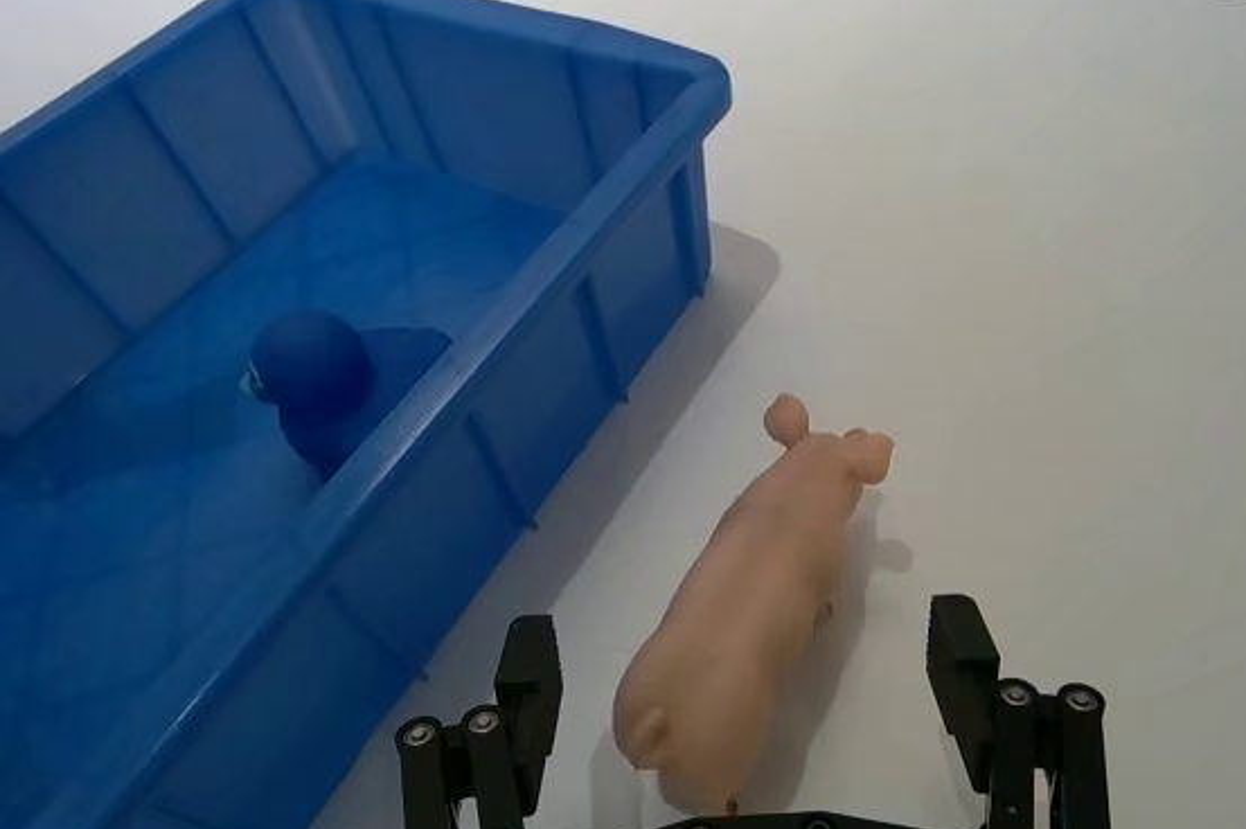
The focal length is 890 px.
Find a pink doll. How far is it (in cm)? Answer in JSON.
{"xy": [744, 584], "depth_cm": 17.4}
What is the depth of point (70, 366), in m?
0.274
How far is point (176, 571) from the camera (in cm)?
23.8
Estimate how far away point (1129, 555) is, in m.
0.223
